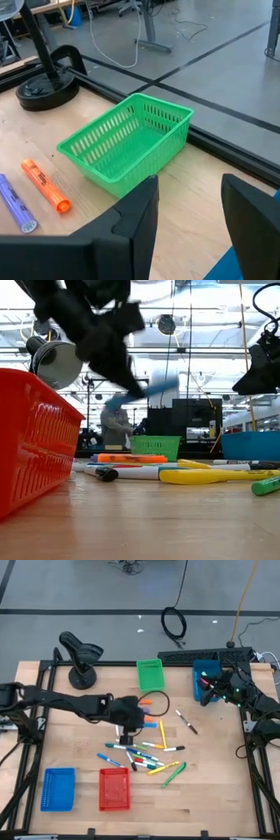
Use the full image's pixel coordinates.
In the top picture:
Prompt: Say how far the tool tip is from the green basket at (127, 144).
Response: About 28.7 cm.

